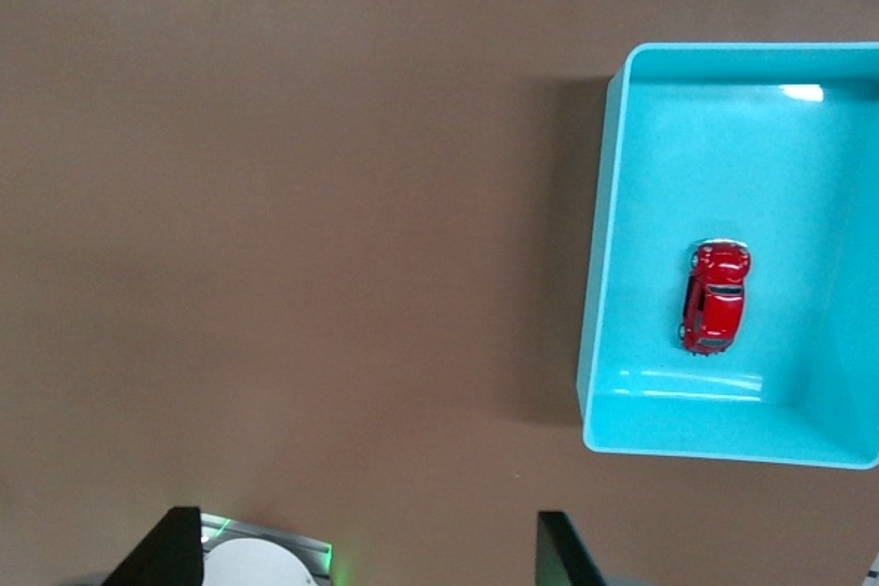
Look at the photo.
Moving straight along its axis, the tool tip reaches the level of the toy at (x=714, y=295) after 0.343 meters.
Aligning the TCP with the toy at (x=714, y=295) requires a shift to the right.
